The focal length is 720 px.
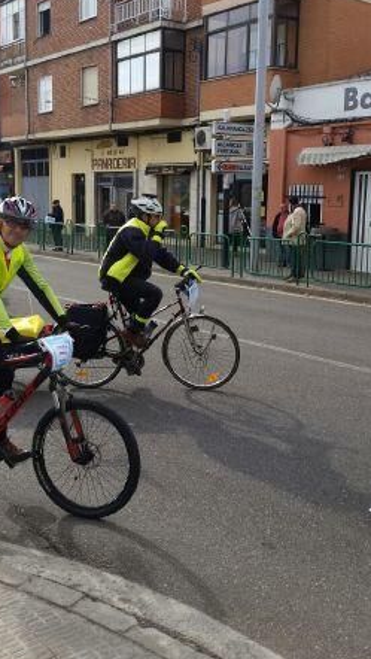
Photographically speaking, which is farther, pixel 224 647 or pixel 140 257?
pixel 140 257

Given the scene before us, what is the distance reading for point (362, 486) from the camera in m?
4.47

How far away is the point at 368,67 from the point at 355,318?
12178 millimetres

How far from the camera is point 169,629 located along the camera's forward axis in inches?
119

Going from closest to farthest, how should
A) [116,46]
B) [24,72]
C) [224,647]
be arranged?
[224,647] → [116,46] → [24,72]

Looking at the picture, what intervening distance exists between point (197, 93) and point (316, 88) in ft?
22.0

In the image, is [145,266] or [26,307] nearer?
[145,266]

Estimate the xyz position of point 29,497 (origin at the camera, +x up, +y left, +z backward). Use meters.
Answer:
(-0.99, 0.92, -4.32)

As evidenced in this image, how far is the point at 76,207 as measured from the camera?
101 ft

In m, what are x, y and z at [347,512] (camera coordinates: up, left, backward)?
(-1.02, -0.91, -4.16)

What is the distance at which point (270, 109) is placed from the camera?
724 inches

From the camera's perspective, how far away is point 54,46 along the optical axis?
1145 inches

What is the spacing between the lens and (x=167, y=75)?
23.4m

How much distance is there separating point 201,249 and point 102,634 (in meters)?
14.3

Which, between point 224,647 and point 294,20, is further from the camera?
point 294,20

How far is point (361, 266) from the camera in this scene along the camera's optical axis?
13471 millimetres

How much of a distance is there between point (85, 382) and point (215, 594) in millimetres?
3649

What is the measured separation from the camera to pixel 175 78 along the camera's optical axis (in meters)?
23.5

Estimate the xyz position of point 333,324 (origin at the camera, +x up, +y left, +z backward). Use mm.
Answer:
(79, -2090, -10322)

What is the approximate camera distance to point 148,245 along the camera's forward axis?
6451 mm

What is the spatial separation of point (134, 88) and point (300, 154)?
29.7 feet

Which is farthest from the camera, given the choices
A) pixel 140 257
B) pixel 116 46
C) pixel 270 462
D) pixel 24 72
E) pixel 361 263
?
pixel 24 72

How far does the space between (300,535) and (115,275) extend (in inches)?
133
